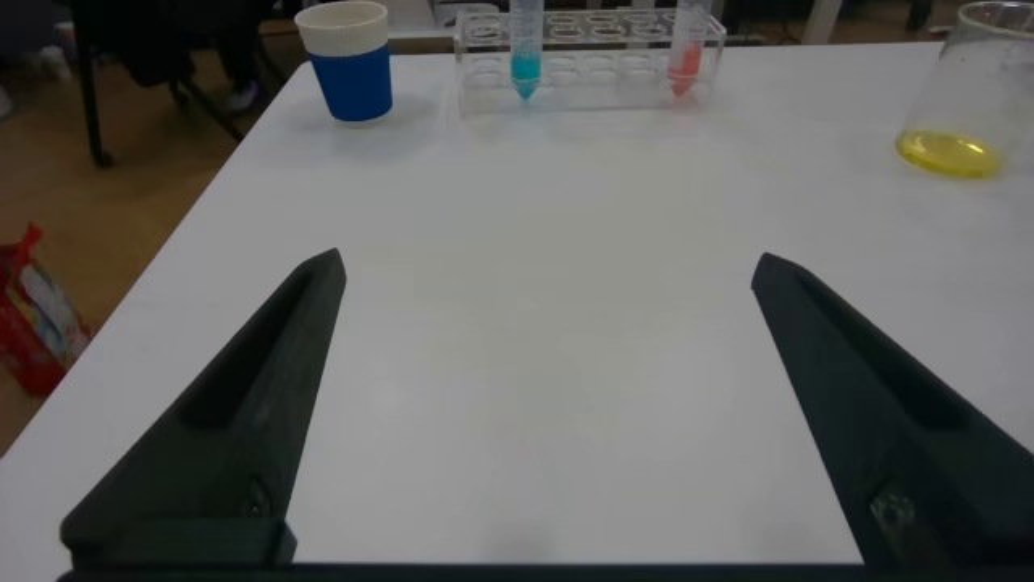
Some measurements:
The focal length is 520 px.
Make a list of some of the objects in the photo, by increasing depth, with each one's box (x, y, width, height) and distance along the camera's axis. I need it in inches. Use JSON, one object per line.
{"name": "glass beaker", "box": [895, 2, 139, 176], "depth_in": 14.5}
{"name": "blue and white paper cup", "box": [296, 0, 97, 123], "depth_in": 16.7}
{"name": "plastic centrifuge tube", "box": [669, 0, 42, 97], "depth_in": 18.3}
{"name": "plastic centrifuge tube", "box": [511, 0, 33, 100], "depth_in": 18.5}
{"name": "clear plastic tube rack", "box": [454, 10, 271, 105], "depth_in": 20.2}
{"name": "black chair", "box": [71, 0, 213, 168], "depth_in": 60.6}

